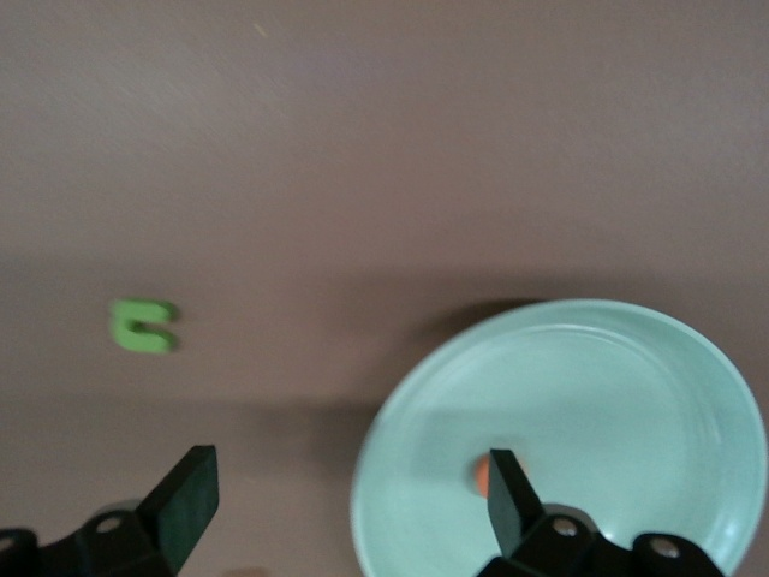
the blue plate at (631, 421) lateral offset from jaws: 135 mm to the right.
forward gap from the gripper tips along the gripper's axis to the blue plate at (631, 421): 68 mm.
